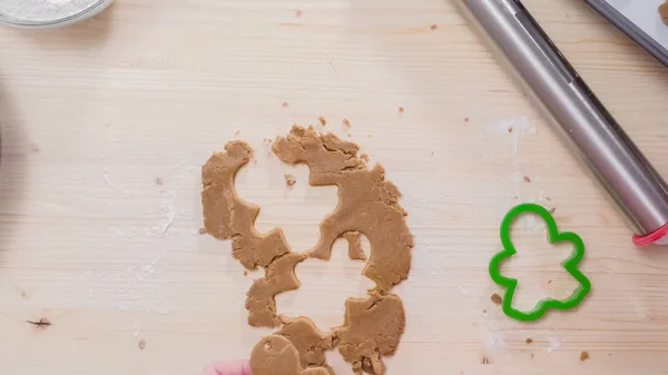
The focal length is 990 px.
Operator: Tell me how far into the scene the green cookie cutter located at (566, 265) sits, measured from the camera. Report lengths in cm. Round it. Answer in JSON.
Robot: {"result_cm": 85}
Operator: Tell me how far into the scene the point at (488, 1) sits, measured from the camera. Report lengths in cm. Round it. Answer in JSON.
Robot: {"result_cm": 84}
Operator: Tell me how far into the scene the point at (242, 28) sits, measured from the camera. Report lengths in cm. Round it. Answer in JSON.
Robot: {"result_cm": 87}
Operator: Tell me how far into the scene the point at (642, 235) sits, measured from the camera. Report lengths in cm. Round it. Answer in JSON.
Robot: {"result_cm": 84}
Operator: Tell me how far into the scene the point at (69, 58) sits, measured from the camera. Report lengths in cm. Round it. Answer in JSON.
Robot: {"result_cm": 87}
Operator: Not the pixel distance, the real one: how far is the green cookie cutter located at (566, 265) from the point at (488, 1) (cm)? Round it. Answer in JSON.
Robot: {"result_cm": 24}
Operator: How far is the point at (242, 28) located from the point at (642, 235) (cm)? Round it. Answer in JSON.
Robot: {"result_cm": 39}
